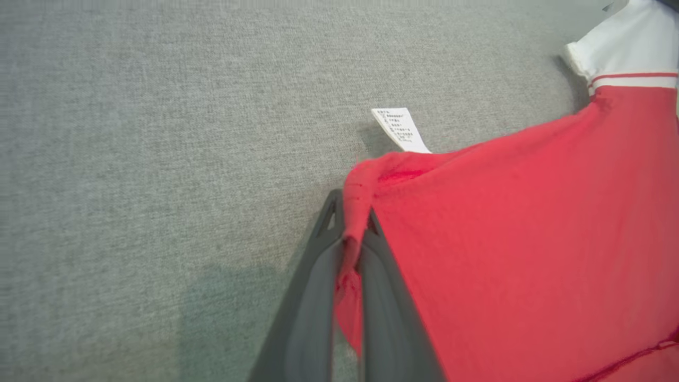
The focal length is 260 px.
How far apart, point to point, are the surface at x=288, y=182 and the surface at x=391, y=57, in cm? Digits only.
10.9

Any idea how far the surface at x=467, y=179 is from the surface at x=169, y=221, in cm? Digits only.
15.2

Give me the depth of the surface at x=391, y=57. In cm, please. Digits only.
16.7

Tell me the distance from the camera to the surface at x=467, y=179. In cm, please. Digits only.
15.2

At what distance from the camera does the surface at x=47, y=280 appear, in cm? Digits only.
8.7

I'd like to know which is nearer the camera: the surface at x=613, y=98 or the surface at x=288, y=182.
surface at x=288, y=182

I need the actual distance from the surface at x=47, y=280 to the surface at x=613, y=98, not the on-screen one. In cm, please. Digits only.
38.0

